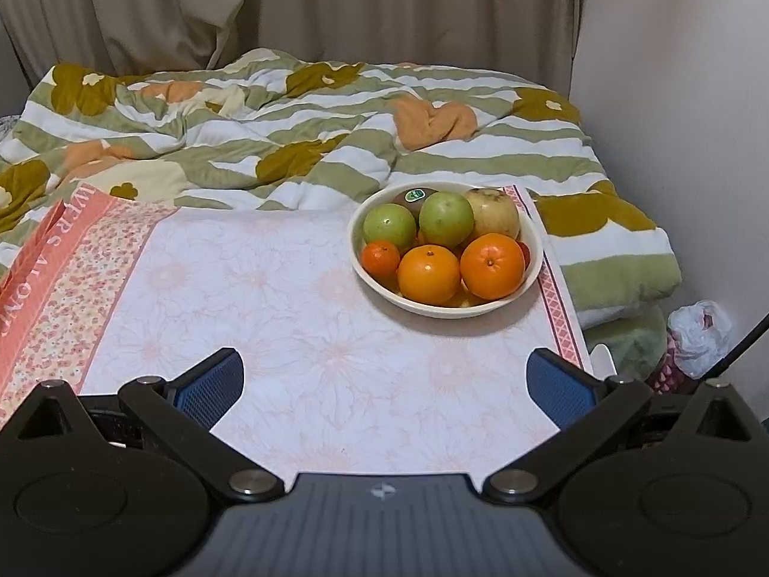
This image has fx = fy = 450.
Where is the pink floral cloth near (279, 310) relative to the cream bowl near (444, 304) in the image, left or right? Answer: left
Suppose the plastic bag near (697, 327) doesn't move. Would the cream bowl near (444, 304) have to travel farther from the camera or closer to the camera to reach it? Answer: farther
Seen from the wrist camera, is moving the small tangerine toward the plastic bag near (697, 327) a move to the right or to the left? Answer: right
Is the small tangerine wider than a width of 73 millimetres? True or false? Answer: false
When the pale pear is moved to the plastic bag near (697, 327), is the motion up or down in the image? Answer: down
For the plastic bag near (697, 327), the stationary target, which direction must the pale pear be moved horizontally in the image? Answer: right
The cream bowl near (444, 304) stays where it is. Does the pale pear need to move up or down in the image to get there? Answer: down
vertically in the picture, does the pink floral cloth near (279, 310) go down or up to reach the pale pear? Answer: up
